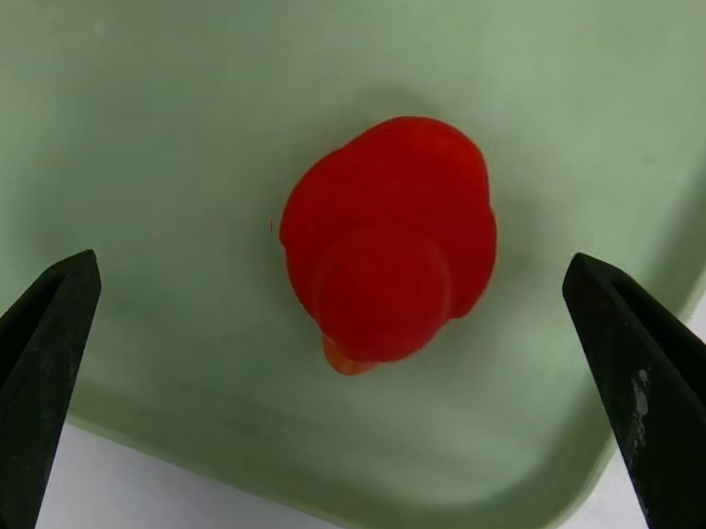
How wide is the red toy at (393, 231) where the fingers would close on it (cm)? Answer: About 4.4 centimetres.
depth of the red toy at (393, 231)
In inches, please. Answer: Roughly 4.4 inches from the viewpoint.
